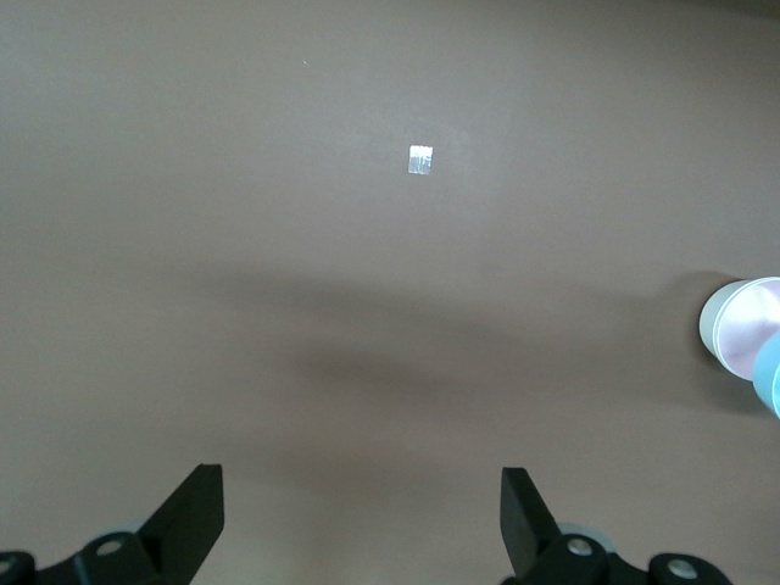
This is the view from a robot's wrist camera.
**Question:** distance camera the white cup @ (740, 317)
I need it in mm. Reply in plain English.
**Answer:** The distance from the camera to the white cup @ (740, 317) is 523 millimeters.

